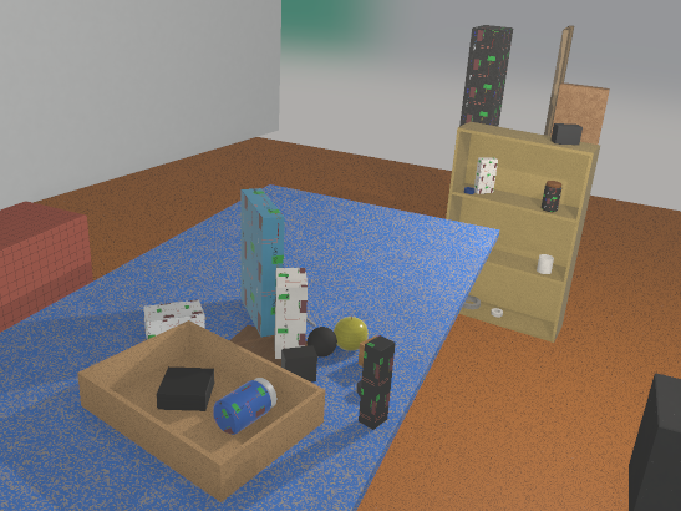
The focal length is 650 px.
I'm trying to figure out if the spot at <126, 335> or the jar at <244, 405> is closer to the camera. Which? The jar at <244, 405>
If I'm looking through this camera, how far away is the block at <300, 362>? 4.4 feet
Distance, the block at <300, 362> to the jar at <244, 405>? 0.6 feet
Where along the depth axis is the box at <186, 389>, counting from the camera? 4.2 feet
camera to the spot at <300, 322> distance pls 4.7 feet
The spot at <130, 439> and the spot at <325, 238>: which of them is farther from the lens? The spot at <325, 238>
